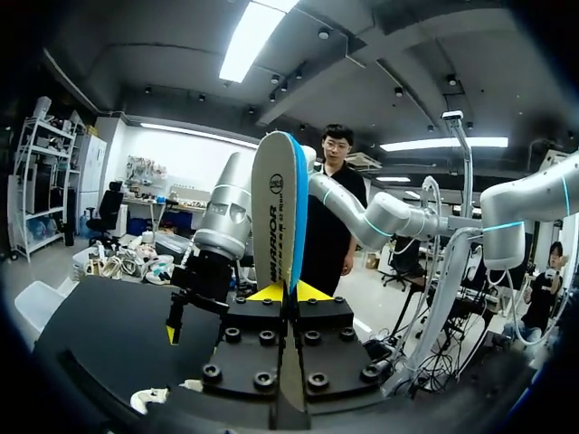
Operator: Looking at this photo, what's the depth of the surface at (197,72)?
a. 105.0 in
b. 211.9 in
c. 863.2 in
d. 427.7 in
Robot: a
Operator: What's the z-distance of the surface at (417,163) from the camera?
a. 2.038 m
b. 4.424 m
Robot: b
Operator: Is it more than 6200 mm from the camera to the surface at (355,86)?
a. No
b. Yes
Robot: a
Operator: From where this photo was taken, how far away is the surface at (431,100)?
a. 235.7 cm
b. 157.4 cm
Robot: a
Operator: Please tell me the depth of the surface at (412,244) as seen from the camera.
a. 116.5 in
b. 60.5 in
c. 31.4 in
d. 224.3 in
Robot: a
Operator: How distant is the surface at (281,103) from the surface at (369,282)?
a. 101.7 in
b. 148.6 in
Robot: b
